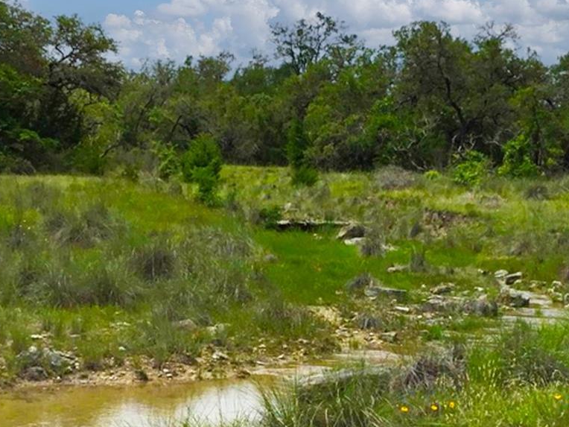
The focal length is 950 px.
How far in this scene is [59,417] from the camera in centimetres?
1091

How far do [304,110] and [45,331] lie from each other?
4011 centimetres

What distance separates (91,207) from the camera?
21.1 metres

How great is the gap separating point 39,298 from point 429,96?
32.5 m

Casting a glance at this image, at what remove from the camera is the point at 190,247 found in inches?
719

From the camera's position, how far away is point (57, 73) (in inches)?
1516

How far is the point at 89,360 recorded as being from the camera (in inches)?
510

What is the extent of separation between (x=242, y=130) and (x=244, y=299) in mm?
35621

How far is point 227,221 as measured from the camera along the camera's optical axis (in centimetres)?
2216

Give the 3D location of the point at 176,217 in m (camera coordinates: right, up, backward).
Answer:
(-2.46, -0.12, -22.20)

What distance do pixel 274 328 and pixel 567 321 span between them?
4.63 meters

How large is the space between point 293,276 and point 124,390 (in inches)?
247

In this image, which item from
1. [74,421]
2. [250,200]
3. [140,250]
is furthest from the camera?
[250,200]

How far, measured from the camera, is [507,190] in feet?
105

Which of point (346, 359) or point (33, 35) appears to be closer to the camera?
point (346, 359)

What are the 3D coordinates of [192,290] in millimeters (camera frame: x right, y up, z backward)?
(-1485, -1263, -15616)

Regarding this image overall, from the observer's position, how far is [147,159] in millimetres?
33704

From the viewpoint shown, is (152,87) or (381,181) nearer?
(381,181)

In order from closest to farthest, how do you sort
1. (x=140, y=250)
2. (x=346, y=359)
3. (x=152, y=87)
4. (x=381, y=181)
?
(x=346, y=359) < (x=140, y=250) < (x=381, y=181) < (x=152, y=87)

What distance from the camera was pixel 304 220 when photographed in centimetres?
2572

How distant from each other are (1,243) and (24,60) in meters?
22.0

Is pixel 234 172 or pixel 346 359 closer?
pixel 346 359

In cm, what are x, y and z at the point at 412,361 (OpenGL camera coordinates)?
(137, -159, -1006)
